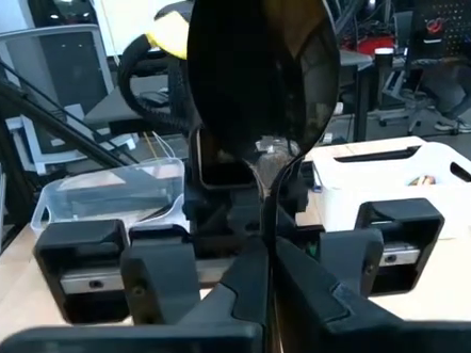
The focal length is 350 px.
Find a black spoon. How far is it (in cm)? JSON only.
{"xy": [262, 46], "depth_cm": 9.6}
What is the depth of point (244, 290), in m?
0.070
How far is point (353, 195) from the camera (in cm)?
40.5
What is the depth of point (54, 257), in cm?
13.9
